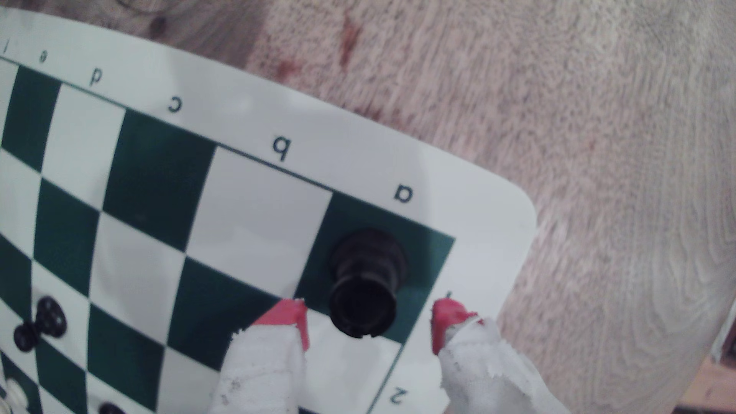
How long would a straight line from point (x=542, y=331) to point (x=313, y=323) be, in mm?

~74 mm

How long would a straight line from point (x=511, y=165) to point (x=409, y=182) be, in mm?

~30 mm

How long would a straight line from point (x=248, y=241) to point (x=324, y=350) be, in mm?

~42 mm

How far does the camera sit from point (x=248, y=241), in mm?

~138 mm

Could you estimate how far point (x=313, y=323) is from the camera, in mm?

~143 mm

